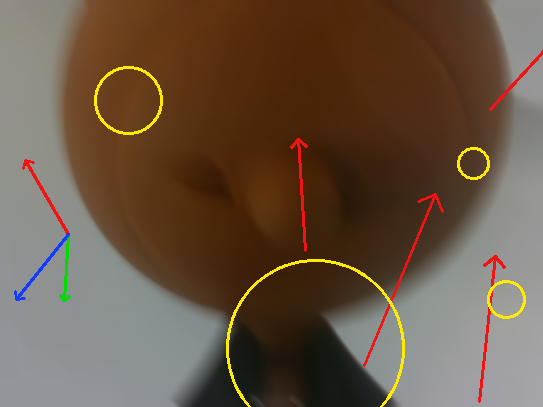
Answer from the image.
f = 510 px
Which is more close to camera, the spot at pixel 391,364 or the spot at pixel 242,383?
the spot at pixel 242,383
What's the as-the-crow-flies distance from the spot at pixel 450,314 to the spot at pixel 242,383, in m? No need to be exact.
0.18 m
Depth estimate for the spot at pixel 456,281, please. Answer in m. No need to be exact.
0.24 m
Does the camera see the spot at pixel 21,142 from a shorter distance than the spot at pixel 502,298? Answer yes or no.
yes
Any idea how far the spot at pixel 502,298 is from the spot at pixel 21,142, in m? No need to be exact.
0.22 m
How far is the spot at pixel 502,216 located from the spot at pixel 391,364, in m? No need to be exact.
0.09 m
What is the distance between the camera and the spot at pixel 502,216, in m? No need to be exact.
0.23 m
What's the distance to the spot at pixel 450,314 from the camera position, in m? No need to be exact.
0.25 m
